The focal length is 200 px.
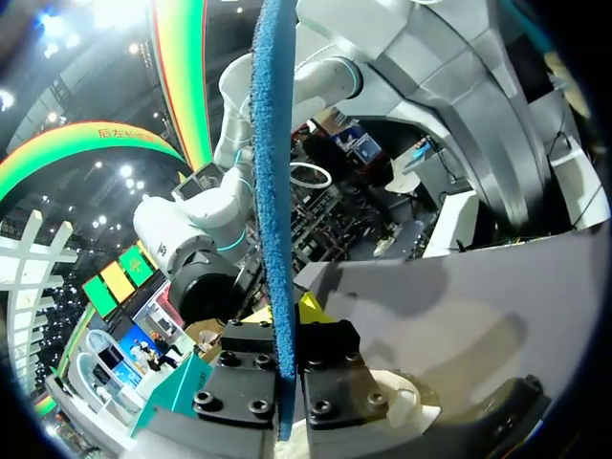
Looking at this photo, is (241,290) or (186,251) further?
(186,251)

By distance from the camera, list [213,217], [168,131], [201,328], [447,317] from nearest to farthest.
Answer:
[447,317] < [213,217] < [201,328] < [168,131]

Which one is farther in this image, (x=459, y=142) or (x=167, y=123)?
(x=167, y=123)

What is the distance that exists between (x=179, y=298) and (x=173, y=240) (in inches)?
4.38

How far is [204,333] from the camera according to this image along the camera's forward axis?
2.408 metres

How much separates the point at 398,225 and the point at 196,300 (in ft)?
7.886

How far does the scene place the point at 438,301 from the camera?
0.834 feet

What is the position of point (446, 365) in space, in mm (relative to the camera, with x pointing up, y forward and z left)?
(-170, 156, -183)

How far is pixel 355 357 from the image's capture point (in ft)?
0.221

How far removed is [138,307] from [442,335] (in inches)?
296.04

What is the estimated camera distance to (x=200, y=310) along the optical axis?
0.622ft

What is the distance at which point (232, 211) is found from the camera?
36.9 cm

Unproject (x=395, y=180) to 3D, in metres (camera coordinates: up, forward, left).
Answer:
(0.543, 2.045, -1.085)

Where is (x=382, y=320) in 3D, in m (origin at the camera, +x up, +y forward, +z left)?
(-0.172, 0.328, -0.156)

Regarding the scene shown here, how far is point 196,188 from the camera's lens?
2.091 m

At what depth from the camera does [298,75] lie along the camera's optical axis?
12.79 inches

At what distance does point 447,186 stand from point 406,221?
1.360 metres

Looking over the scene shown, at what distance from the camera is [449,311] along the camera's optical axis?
22.0 cm

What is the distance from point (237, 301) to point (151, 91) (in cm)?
552.1

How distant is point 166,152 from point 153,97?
165.3cm

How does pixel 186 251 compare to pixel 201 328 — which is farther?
pixel 201 328

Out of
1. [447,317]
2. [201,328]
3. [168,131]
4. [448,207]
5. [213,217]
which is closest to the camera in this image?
[447,317]

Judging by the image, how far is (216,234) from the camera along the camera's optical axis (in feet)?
1.156
